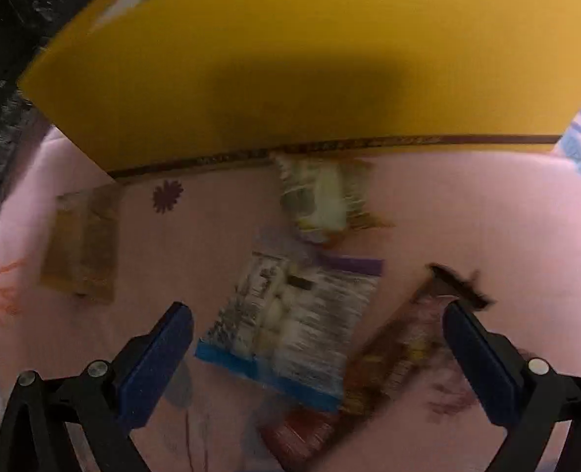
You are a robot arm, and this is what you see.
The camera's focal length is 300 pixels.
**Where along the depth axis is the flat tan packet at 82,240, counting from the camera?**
Approx. 17 cm

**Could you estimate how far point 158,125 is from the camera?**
Approx. 15 cm

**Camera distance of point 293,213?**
Approx. 14 cm

